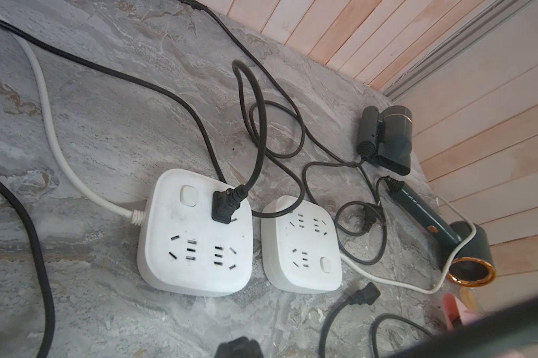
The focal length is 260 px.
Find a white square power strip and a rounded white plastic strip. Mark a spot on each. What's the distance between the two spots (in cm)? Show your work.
White square power strip: at (195, 252), depth ~ 20.5 cm
Rounded white plastic strip: at (134, 215), depth ~ 19.8 cm
Gap across the image ~ 5.4 cm
Depth gap = 20.5 - 19.8 = 0.7 cm
Total distance = sqrt(gap across the image**2 + depth gap**2) = sqrt(5.4**2 + 0.7**2) = 5.4 cm
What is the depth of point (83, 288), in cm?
18.2
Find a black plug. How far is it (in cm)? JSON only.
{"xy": [226, 199], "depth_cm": 21.4}
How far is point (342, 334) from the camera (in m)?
0.301
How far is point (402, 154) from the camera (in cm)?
47.0
